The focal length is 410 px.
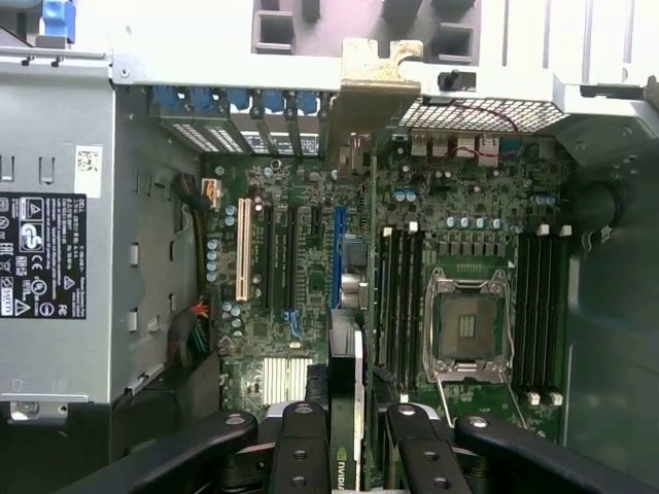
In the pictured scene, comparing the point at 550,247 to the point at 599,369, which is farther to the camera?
the point at 550,247

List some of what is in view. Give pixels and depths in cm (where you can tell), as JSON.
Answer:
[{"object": "graphics card", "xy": [349, 407]}, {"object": "motherboard", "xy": [453, 197], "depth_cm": 35.7}]

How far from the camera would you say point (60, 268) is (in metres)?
0.205

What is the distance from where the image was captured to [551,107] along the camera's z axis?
25.4 cm

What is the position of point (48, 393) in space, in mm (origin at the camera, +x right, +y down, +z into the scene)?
(-145, 73, 207)

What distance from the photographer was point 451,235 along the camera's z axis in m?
0.358

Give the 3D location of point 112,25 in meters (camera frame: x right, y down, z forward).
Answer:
(-0.193, -0.203, 0.359)

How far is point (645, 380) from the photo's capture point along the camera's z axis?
27.4 centimetres

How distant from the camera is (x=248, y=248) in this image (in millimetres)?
343

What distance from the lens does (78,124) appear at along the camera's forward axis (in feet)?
0.668

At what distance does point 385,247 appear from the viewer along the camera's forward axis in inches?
13.96

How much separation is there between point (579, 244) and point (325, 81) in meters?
0.276

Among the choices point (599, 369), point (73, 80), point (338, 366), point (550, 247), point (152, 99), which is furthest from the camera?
point (550, 247)

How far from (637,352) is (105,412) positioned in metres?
0.341

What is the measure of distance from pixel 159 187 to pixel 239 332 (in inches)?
5.76

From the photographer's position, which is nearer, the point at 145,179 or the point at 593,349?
the point at 145,179

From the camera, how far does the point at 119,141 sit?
211mm

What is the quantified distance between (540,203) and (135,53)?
1.071ft
